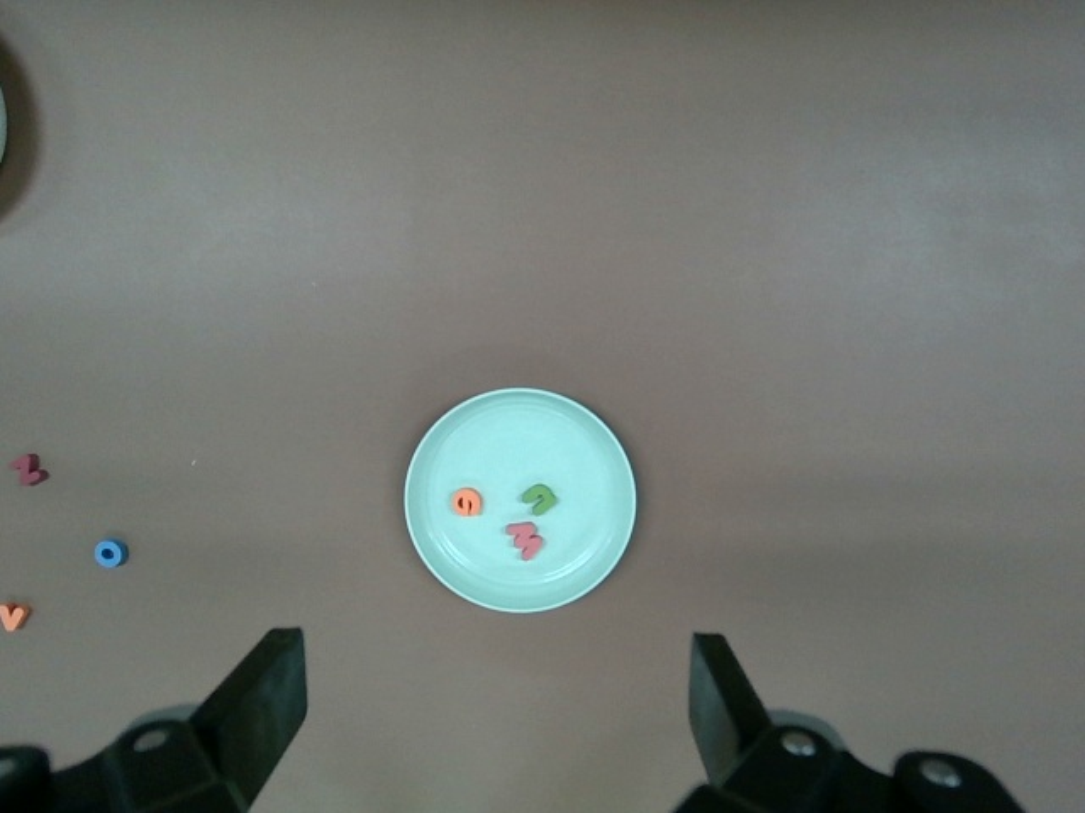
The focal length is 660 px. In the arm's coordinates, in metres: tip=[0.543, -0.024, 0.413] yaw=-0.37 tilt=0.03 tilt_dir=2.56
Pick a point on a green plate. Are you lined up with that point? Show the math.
Green plate: pixel (490, 444)
Going straight down, the gripper lands at: (542, 425)
Gap right in the picture ≈ -0.045 m
Gap up in the picture ≈ -0.015 m
Picture right, in the arm's axes = (cos(yaw), sin(yaw)) = (cos(-0.37), sin(-0.37)) = (0.932, -0.362)
Picture up, in the arm's axes = (-sin(yaw), cos(yaw)) = (0.362, 0.932)
Move = gap right × picture right + gap up × picture up = -0.045 × (0.932, -0.362) + (-0.015) × (0.362, 0.932) = (-0.047, 0.002) m
Goal = tip + move = (0.543, -0.024) + (-0.047, 0.002) = (0.496, -0.022) m
Distance to move = √((-0.047)² + 0.002²) = 0.047 m
Lined up (within 0.02 m)? 0.047 ≥ 0.02, so no
